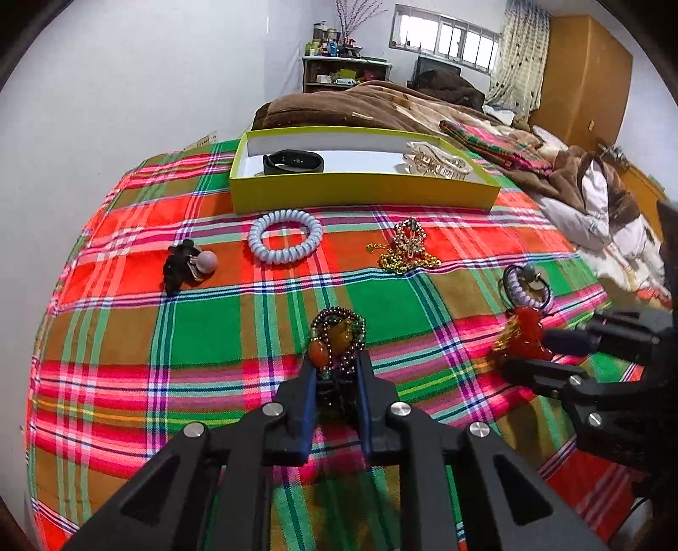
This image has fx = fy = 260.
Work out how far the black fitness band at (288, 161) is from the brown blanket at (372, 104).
~44.8 cm.
